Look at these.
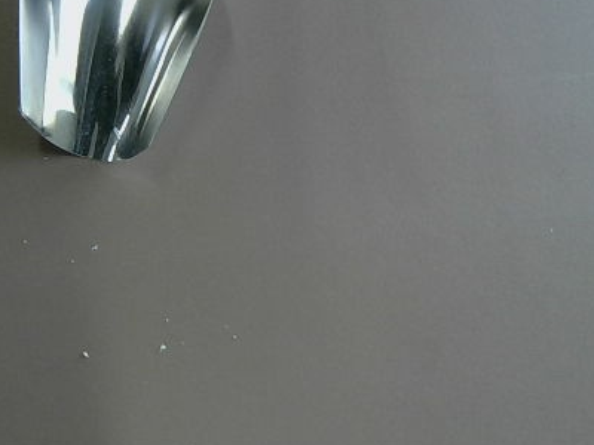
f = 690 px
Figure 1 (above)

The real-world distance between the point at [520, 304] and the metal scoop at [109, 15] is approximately 27 cm.
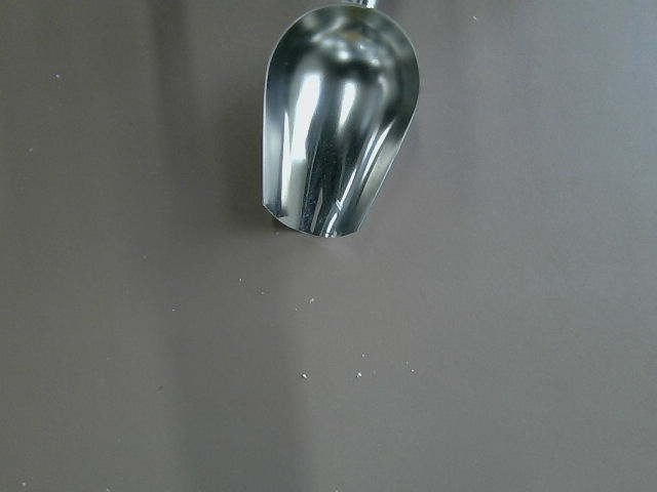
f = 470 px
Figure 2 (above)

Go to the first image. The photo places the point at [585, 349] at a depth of 39 cm.
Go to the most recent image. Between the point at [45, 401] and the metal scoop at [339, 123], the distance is 30 cm.
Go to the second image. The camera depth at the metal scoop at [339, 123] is 31 cm.
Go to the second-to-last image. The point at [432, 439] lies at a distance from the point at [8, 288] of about 24 cm.
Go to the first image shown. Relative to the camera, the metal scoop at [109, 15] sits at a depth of 34 cm.
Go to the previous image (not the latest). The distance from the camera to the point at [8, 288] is 36 cm.
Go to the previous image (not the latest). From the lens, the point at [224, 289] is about 37 cm away.
